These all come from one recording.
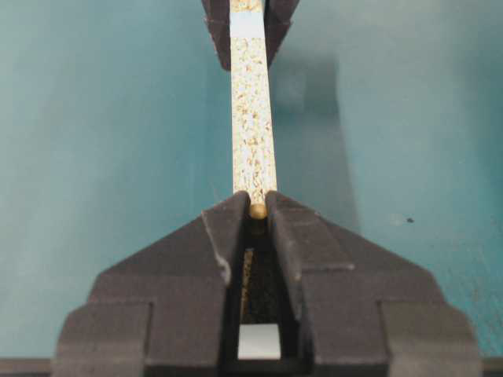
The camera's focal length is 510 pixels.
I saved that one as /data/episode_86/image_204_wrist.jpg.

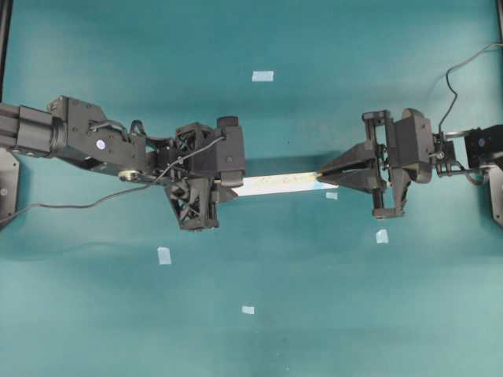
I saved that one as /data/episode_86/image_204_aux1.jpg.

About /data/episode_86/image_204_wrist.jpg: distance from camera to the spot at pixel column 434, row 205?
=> 18.5cm.
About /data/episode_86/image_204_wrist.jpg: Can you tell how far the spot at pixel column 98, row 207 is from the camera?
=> 19.1cm.
